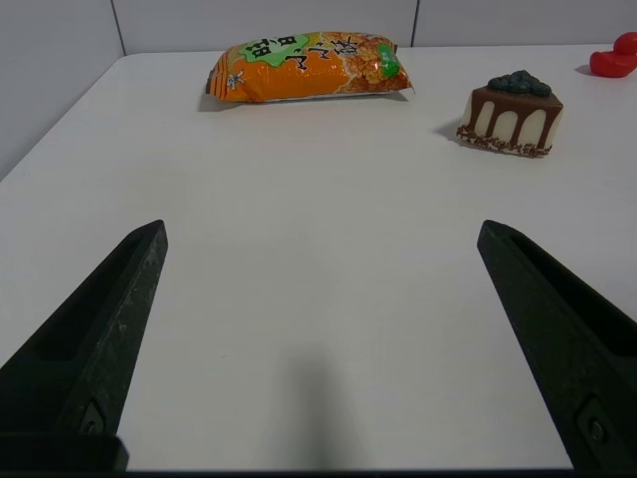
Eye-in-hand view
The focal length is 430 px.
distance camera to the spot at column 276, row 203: 341 mm
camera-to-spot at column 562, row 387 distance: 99 mm
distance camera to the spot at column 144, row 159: 389 mm
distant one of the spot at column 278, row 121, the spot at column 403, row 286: the spot at column 278, row 121
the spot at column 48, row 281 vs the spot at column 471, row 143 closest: the spot at column 48, row 281
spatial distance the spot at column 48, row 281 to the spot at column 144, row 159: 156 mm
